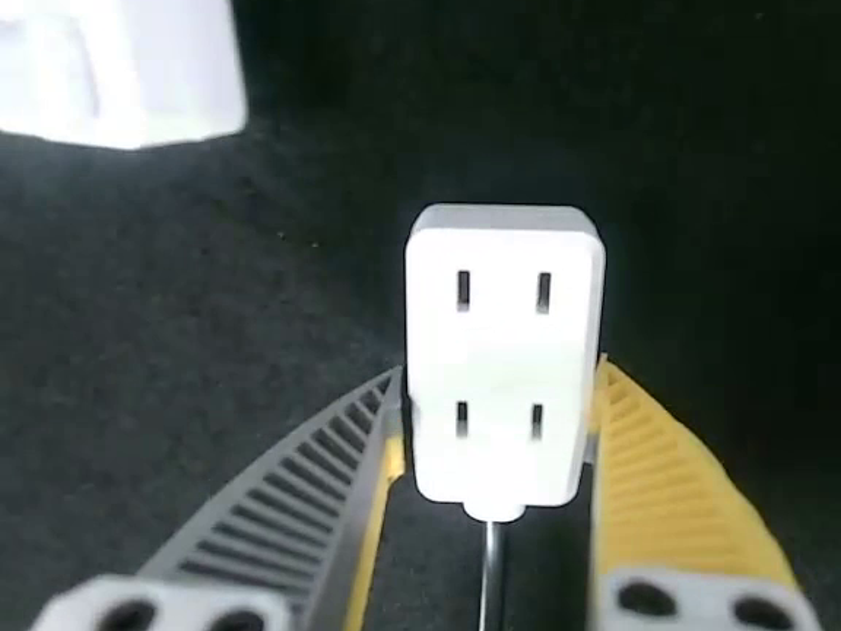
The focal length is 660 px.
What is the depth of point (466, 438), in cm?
11.3
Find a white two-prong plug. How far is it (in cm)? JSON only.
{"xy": [504, 279], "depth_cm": 10.2}
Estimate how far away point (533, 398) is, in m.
0.110
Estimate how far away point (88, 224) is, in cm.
11.5
